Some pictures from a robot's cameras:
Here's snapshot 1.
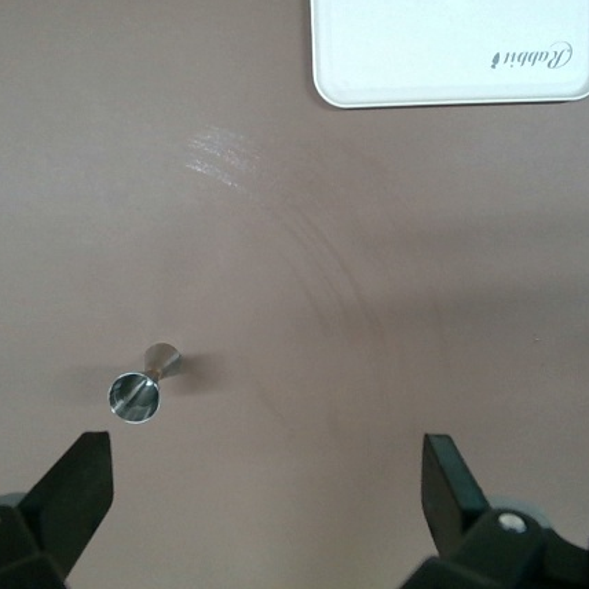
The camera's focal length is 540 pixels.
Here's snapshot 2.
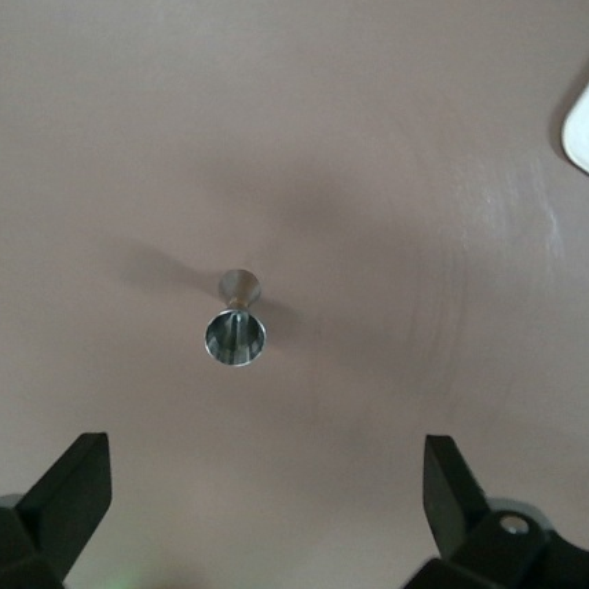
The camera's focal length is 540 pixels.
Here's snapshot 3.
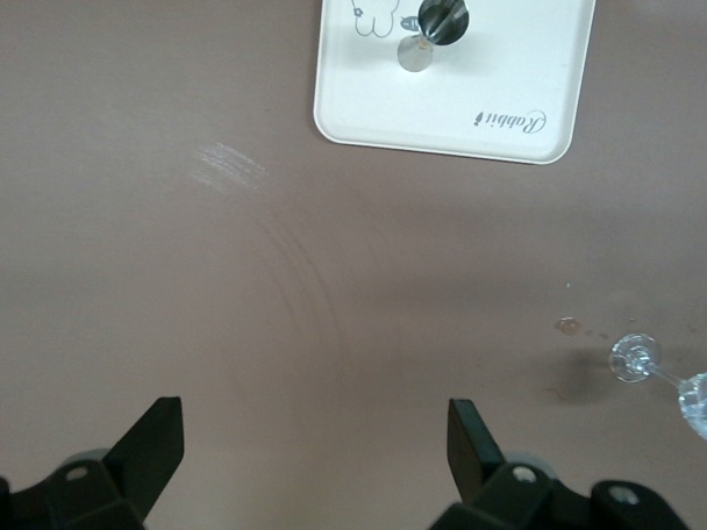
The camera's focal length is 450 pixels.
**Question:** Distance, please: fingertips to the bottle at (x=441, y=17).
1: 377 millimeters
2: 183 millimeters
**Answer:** 1

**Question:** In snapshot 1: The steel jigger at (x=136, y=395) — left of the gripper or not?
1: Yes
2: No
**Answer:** 1

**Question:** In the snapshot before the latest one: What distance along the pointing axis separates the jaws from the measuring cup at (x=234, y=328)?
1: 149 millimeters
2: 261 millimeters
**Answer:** 2

